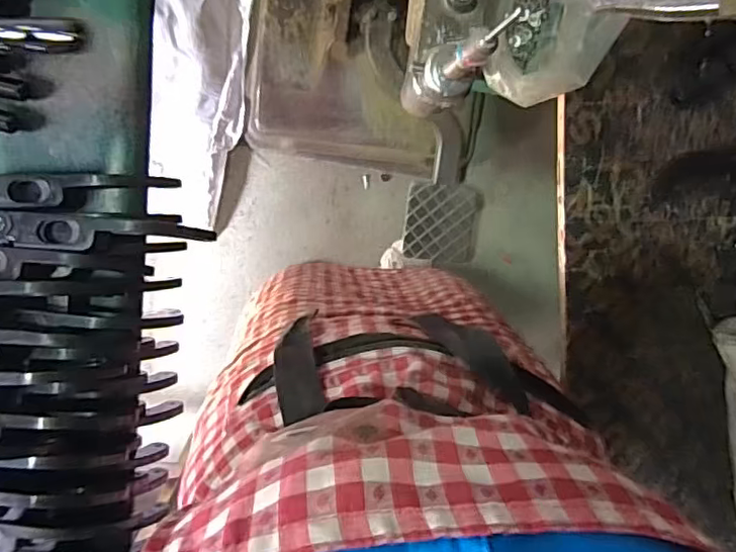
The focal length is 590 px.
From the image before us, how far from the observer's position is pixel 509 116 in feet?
3.995

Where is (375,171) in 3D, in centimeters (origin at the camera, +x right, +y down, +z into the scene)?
(1.6, -22.6, 127.4)

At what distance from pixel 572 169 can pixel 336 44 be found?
2.280 feet

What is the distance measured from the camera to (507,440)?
24.9 centimetres

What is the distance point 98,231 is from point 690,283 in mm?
538

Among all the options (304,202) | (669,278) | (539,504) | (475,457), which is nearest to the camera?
(539,504)

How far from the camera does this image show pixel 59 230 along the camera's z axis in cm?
44.0

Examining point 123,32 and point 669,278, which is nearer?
point 123,32

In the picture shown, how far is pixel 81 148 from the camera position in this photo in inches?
18.61

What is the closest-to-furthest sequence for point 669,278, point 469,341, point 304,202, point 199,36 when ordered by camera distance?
point 469,341 → point 669,278 → point 199,36 → point 304,202

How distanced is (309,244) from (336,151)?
0.207 m

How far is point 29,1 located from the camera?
0.456 meters

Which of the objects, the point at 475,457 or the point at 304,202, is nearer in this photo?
the point at 475,457

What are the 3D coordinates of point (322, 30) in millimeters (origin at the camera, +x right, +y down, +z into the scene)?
(-87, -462, 1113)

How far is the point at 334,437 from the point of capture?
24.1 centimetres

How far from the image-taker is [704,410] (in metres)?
0.593

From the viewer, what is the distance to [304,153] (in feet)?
4.015

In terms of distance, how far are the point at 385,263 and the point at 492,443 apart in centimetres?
102.5

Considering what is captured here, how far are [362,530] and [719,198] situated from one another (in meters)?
0.533

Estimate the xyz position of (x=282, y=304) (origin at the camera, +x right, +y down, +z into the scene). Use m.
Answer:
(-0.096, 0.032, 0.666)

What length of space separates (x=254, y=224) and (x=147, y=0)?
78.8 centimetres

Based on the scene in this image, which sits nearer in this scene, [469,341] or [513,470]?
[513,470]

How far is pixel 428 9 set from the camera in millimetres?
415
